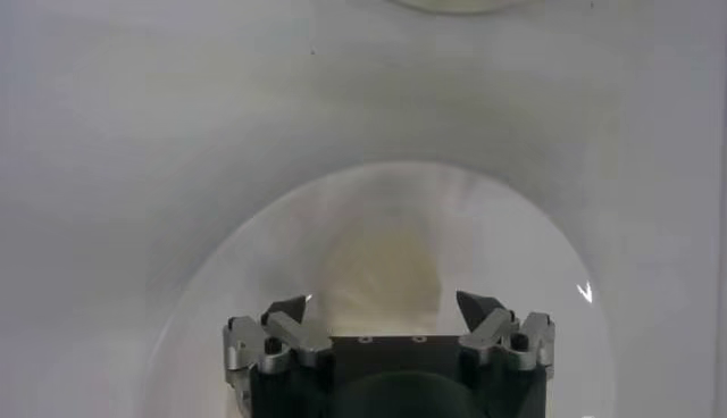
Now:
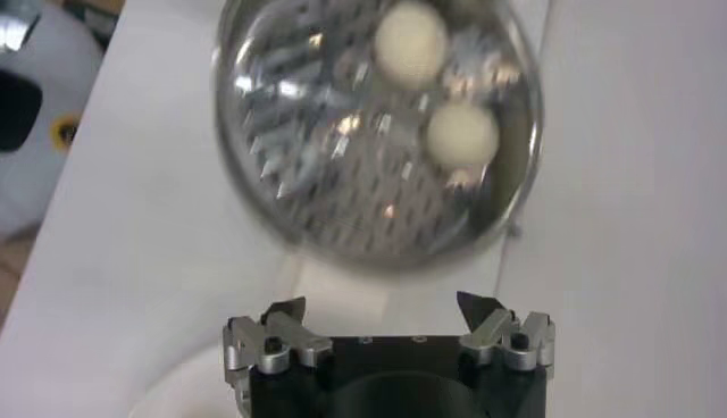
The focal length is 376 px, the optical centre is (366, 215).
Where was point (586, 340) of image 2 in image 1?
out of view
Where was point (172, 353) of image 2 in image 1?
[212, 234]
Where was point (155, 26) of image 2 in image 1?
out of view
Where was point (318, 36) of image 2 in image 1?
out of view
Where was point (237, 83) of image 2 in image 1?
out of view
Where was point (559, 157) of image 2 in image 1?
out of view
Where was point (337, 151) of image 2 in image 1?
out of view
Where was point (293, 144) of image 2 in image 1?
out of view
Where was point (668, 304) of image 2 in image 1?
out of view
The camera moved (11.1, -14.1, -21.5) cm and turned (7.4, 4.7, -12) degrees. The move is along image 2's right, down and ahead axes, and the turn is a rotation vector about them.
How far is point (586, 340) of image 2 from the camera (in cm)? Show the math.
Match in image 1: out of view, so can't triangulate
Estimated depth ≈ 63.1 cm
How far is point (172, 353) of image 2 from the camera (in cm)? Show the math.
Match in image 1: (212, 234)
Lens distortion: small
Without the rotation = (212, 234) rotated by (-7.4, -4.7, 12) degrees = (167, 247)
Parallax in y = 247 − 353 = -106 px
Pixels from centre = 247 − 215 = 32 px
Depth = (focal length × move down − pixels from centre × move ahead) ÷ parallax = (376 × (-14.1) − 32 × (-21.5)) ÷ (-106) = (-5301.6 − (-688)) ÷ (-106) = -4613.6 ÷ (-106) = 43.5 cm
